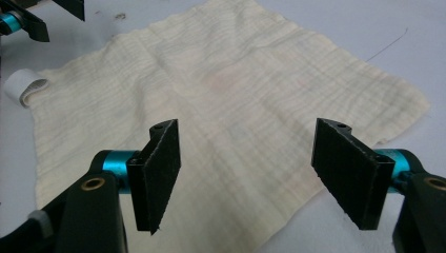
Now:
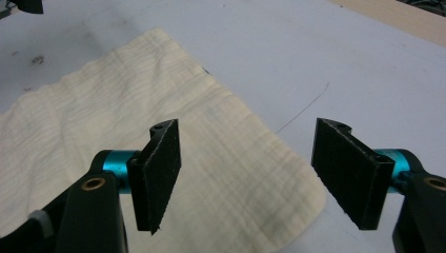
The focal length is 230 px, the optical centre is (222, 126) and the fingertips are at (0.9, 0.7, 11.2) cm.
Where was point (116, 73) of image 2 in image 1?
[200, 21]
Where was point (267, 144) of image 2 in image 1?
[359, 68]
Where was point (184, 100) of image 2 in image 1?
[272, 38]
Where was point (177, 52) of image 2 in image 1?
[255, 7]
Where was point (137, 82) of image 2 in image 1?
[222, 27]
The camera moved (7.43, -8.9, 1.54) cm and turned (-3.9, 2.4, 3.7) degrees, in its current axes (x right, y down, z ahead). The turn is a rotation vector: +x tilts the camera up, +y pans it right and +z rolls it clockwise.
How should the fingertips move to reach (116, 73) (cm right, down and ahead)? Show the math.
In image 1: (200, 21)
Lens distortion: small
Corrected for the turn = (200, 21) rotated by (3.9, -2.4, -3.7) degrees = (182, 3)
Shift in y = 3 - 73 = -70 px
Pixels from centre = 3 - 126 = -123 px
Depth = (focal length · move down - pixels from centre · move ahead) / shift = (230 · (-8.9) - (-123) · 1.54) / (-70) = (-2047 - (-189.42)) / (-70) = -1857.58 / (-70) = 26.5 cm
Right of the camera ≈ -12.4 cm
Down from the camera ≈ -6.2 cm
Offset = (right, down, depth) - fingertips = (-12.4, -6.2, 26.5) - (0.9, 0.7, 11.2) = (-13.3, -6.9, 15.3) cm
Between the fingers? no
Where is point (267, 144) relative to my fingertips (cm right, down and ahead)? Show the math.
In image 1: (359, 68)
Lens distortion: small
Corrected for the turn = (359, 68) rotated by (3.9, -2.4, -3.7) degrees = (344, 44)
Shift in y = 44 - 144 = -100 px
Pixels from centre = 44 - 126 = -82 px
Depth = (focal length · move down - pixels from centre · move ahead) / shift = (230 · (-8.9) - (-82) · 1.54) / (-100) = (-2047 - (-126.28)) / (-100) = -1920.72 / (-100) = 19.2 cm
Right of the camera = (x - centre x) · depth / focal length = (267 - 222) · 19.2 / 230 = 3.8 cm
Down from the camera = (y - centre y) · depth / focal length = (144 - 126) · 19.2 / 230 = 1.5 cm
Offset = (right, down, depth) - fingertips = (3.8, 1.5, 19.2) - (0.9, 0.7, 11.2) = (2.9, 0.8, 8.0) cm
Between the fingers? no
